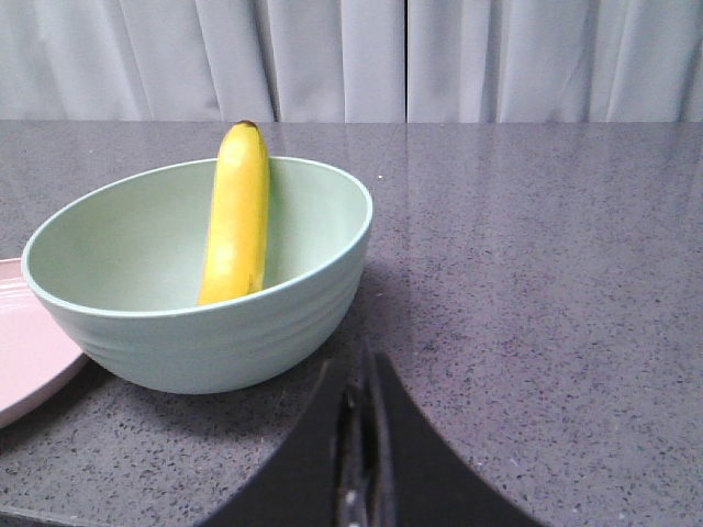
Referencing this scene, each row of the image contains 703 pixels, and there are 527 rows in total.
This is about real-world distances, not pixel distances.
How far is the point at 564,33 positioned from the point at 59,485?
694 mm

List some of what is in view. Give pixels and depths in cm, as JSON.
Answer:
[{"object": "banana", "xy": [236, 220], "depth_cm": 35.4}, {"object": "bowl", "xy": [209, 349], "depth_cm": 25.9}, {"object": "plate", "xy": [28, 363], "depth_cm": 36.3}]

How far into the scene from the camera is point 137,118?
866mm

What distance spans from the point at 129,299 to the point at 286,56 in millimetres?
505

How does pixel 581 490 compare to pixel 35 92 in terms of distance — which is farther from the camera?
pixel 35 92

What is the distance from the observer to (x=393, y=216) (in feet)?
1.722

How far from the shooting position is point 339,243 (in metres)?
0.378

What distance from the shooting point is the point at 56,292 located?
30.6 centimetres

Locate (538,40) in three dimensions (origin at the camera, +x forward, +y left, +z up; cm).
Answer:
(68.5, -24.0, 26.5)

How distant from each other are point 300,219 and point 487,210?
207mm

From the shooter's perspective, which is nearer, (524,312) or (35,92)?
(524,312)

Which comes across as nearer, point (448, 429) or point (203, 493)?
point (203, 493)

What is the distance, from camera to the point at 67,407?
1.082ft

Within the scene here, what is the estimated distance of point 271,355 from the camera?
28.1 centimetres

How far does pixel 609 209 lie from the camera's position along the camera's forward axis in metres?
0.507

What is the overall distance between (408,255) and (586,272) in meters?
0.139

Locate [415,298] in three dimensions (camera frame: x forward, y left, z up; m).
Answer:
(0.406, -0.051, -0.036)

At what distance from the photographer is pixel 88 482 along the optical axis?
0.283m
